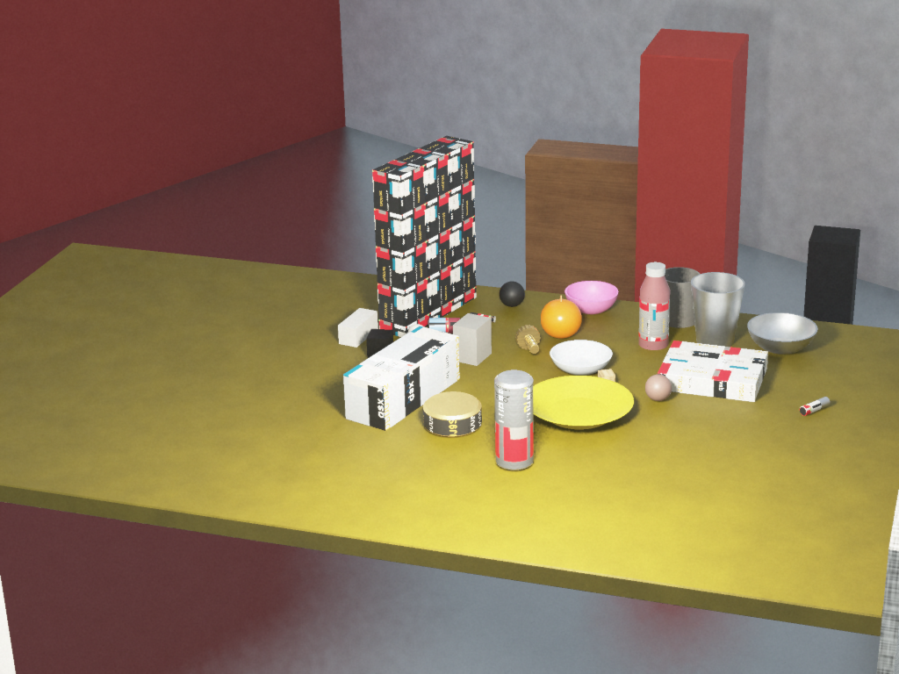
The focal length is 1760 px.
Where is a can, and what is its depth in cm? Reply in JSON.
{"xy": [452, 414], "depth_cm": 251.8}
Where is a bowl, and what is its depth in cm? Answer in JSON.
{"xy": [592, 296], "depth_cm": 294.1}
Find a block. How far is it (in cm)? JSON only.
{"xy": [357, 327], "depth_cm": 279.9}
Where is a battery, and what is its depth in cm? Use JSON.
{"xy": [442, 324], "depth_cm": 283.0}
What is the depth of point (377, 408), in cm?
254.2
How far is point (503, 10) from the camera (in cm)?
597.0
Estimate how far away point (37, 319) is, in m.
2.932
